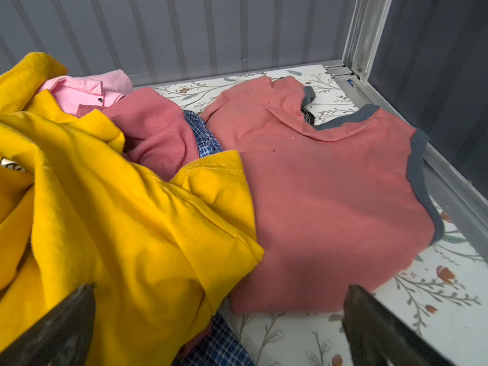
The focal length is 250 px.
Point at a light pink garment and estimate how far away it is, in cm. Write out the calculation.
Location: (102, 90)
Edges: (54, 96), (132, 88)
Apparent span = √((132 - 54)² + (96 - 88)²) = 78 px
Real span ≈ 8.6 cm
Distance = focal length · real span / apparent span = 250 · 8.6 / 78 = 27.6 cm
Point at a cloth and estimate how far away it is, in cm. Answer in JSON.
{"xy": [346, 224], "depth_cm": 19.0}
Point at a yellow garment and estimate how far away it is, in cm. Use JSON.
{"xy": [137, 234], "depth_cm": 14.0}
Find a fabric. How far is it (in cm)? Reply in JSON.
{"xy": [162, 147], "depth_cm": 22.3}
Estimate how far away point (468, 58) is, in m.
0.271
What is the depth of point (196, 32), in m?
0.420
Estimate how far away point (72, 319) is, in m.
0.077
